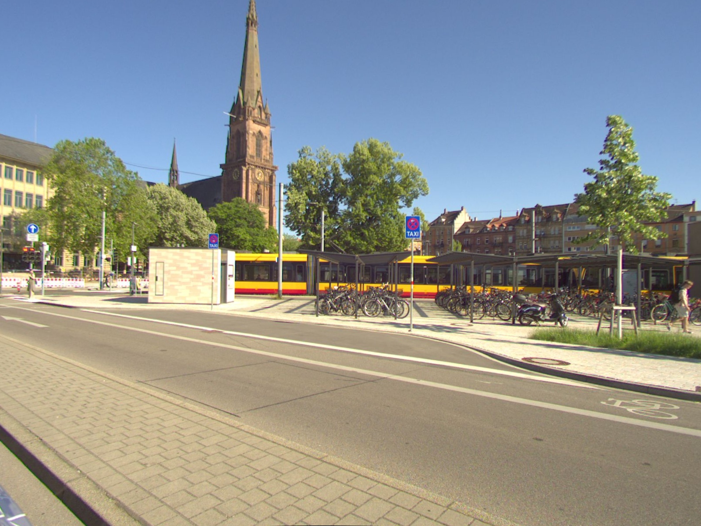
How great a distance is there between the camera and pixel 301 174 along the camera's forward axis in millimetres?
61906

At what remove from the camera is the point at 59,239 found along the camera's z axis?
57.8m

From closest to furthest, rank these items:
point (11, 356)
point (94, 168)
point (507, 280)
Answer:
point (11, 356)
point (507, 280)
point (94, 168)

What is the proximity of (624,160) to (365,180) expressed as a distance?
164ft

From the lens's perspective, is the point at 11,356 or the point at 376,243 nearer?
the point at 11,356

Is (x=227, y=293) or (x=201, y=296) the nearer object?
(x=201, y=296)

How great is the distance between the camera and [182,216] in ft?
226

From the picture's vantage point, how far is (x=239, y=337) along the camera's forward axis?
438 inches

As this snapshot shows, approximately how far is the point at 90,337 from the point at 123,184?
59.1 meters

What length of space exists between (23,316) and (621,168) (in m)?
20.0

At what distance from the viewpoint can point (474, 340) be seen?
1094 centimetres

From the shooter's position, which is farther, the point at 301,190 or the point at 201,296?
the point at 301,190

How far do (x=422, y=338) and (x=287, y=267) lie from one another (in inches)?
904

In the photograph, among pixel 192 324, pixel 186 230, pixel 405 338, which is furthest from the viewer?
pixel 186 230

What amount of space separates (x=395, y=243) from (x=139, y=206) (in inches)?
1481

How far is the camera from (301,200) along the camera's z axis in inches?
2378

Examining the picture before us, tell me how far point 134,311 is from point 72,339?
9.40m

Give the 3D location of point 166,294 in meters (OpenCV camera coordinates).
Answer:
(-9.38, 1.55, 21.81)

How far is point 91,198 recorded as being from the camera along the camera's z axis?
5918 centimetres

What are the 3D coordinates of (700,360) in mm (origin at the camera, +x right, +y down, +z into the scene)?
(6789, 1839, 8893)

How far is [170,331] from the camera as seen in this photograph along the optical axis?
12.2m

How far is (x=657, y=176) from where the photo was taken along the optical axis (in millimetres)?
11280

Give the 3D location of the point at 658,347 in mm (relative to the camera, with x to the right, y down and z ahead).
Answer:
(6886, 1847, 10184)
